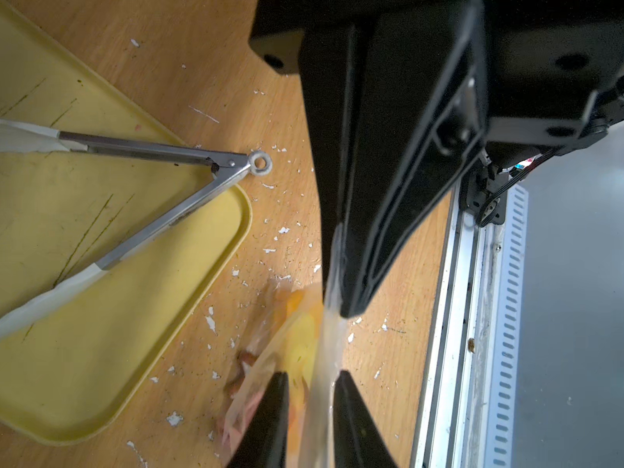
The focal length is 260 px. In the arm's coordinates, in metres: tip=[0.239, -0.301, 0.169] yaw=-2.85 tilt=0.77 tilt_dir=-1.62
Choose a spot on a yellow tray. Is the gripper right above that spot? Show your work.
Yellow tray: at (23, 217)
Going straight down, the gripper lands at: (306, 384)
Gap right in the picture ~ -0.178 m
Gap up in the picture ~ 0.088 m
Picture right, in the arm's axes = (cos(yaw), sin(yaw)) = (cos(-2.85), sin(-2.85)) = (-0.958, -0.287)
Picture up, in the arm's axes = (-sin(yaw), cos(yaw)) = (0.287, -0.958)
Move = gap right * picture right + gap up * picture up = -0.178 * (-0.958, -0.287) + 0.088 * (0.287, -0.958) = (0.196, -0.033) m
New position = tip + move = (0.239, -0.301) + (0.196, -0.033) = (0.435, -0.334) m
Length of the move = sqrt(0.196**2 + (-0.033)**2) = 0.199 m
Lined up (within 0.02 m)? 0.199 >= 0.02, so no
